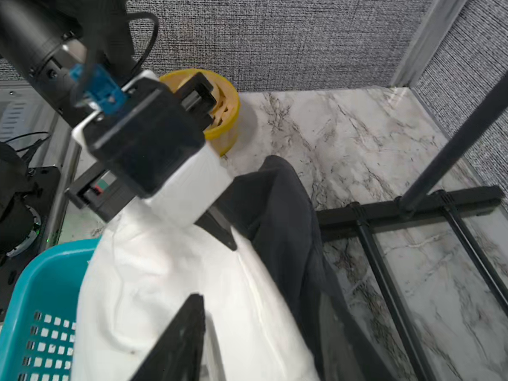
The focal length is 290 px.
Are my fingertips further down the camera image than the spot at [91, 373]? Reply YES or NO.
NO.
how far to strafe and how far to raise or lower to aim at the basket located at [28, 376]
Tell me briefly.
Approximately 196 millimeters left and 176 millimeters down.
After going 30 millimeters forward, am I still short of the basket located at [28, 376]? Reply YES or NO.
YES
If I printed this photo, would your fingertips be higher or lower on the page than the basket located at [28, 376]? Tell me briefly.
The fingertips are higher in the photo.
